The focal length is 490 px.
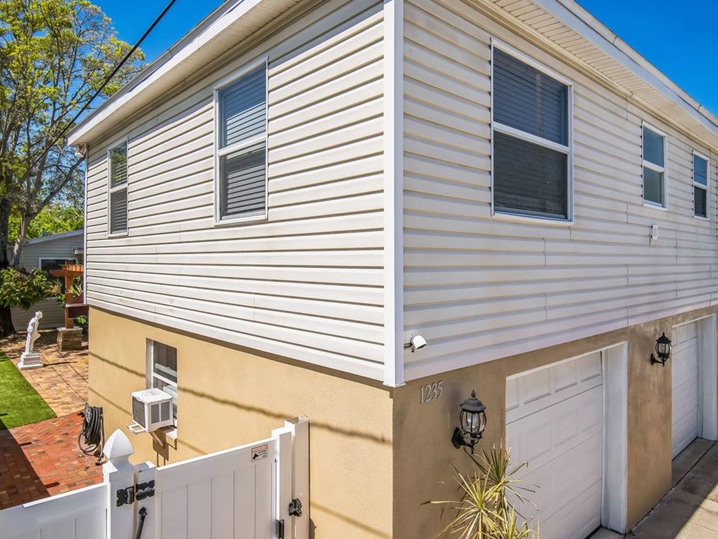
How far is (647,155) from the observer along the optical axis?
6.44 m

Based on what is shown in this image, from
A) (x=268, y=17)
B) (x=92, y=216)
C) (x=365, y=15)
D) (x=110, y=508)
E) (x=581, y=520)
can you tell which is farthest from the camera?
(x=92, y=216)

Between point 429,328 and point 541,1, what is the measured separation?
2698mm

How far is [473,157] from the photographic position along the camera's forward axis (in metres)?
3.58

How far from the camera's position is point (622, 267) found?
18.4ft

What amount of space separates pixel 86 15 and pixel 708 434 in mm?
21784

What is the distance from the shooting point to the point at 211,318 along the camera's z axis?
490cm

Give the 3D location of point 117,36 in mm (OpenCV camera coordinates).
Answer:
(-9039, -8683, 18472)

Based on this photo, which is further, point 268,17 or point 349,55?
point 268,17

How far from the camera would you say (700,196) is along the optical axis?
8.33 meters

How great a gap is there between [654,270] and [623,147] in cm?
177

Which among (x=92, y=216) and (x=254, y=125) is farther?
(x=92, y=216)

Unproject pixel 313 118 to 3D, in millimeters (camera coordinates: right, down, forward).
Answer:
(-337, -1101, 3619)

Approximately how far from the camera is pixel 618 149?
5.56 meters

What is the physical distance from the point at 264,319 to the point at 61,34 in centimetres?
1760

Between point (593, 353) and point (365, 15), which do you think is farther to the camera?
point (593, 353)

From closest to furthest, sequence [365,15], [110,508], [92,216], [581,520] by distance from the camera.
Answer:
[110,508], [365,15], [581,520], [92,216]

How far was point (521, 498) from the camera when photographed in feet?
11.0

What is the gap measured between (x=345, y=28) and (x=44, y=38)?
1772 cm

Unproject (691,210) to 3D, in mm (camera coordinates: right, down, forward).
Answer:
(5193, -916, 7769)

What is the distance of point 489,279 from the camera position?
3.68 meters

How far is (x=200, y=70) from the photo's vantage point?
16.6 feet

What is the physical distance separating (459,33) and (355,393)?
263cm
